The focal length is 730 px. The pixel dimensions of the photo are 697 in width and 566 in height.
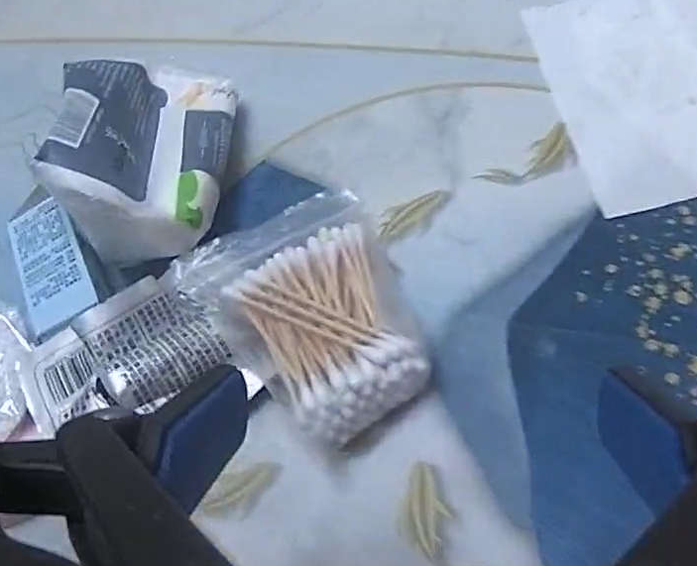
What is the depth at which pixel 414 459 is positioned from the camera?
0.249 meters

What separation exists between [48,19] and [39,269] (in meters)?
0.265

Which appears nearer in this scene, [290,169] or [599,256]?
[599,256]

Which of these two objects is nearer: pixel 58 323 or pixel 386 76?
pixel 58 323

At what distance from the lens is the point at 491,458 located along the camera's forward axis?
0.799 feet

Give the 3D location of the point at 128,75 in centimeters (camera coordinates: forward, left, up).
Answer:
(31.9, 10.2, 9.2)

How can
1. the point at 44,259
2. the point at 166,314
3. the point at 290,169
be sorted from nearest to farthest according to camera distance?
the point at 166,314
the point at 44,259
the point at 290,169

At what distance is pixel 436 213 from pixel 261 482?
0.130m

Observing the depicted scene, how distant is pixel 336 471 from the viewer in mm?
253

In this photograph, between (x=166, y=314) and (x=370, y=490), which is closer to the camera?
(x=370, y=490)

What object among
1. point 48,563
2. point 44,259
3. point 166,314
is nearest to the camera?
point 48,563

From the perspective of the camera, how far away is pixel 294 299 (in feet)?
0.878

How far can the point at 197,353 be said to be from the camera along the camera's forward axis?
0.869 feet

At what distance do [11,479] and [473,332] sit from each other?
0.670ft

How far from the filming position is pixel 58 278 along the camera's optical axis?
0.287 meters

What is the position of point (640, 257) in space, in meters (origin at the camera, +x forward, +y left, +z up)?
(0.271, -0.113, 0.009)

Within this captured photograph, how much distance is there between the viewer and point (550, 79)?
1.091 ft

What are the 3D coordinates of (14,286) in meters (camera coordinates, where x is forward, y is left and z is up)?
(0.333, 0.162, -0.005)

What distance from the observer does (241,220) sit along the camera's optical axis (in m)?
0.325

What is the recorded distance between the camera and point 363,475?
0.250 m

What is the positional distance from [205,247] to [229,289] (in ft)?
0.084

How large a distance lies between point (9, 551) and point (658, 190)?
0.282m

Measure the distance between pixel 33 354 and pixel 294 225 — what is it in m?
0.117
